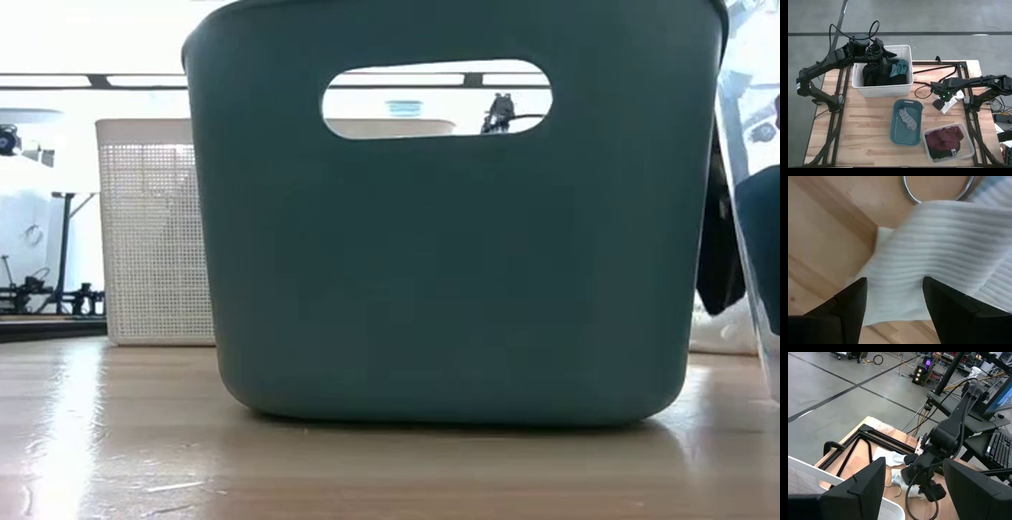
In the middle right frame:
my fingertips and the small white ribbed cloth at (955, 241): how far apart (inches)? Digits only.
2.0
